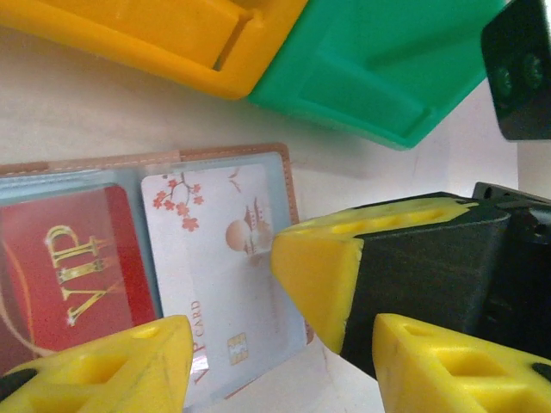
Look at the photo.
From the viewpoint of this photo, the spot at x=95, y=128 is 0.114 metres away.
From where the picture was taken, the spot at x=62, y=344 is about 0.097 metres away.
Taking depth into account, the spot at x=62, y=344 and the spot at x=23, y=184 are 0.047 metres apart.
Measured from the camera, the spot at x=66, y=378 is 0.063 metres away.
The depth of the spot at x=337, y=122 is 0.151 metres.
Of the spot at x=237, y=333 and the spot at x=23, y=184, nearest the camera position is the spot at x=23, y=184.
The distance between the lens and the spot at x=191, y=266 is 0.127 metres.
